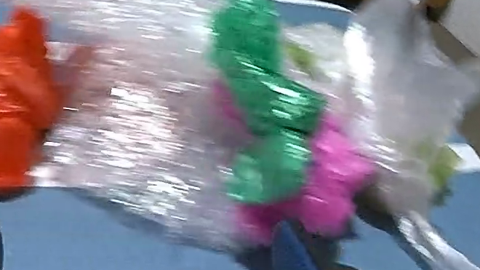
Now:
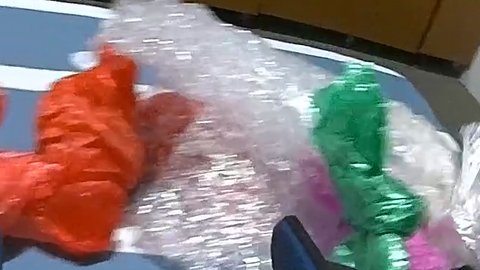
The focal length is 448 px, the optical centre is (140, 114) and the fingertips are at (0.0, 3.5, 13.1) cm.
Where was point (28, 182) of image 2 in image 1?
out of view
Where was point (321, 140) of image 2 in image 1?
[216, 58]
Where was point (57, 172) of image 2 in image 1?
out of view
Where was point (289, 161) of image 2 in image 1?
[188, 82]
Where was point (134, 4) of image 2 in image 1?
out of view
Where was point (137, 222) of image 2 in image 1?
[47, 155]
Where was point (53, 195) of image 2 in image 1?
out of view
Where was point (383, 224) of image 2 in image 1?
[278, 121]
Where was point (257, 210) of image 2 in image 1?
[161, 132]
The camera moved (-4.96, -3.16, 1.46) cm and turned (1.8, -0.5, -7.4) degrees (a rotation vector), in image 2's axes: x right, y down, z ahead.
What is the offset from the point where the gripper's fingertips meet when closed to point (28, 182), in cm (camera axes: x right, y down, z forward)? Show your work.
In image 1: out of view, so can't triangulate
Depth by eye ≈ 20.7 cm
Right of the camera ≈ -5.4 cm
Down from the camera ≈ 3.2 cm
Offset = (right, down, depth) - fingertips = (-5.4, 3.2, 20.7) - (0.0, 3.5, 13.1) = (-5.4, -0.3, 7.6) cm
Is that point where the fingertips would close? no
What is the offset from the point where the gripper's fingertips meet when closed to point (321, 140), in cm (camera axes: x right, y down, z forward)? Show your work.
In image 1: (216, 58)
Lens distortion: too large to triangulate
Depth by eye ≈ 22.2 cm
Right of the camera ≈ 9.5 cm
Down from the camera ≈ 1.4 cm
Offset = (right, down, depth) - fingertips = (9.5, 1.4, 22.2) - (0.0, 3.5, 13.1) = (9.5, -2.1, 9.1) cm
Is that point where the fingertips would close? no
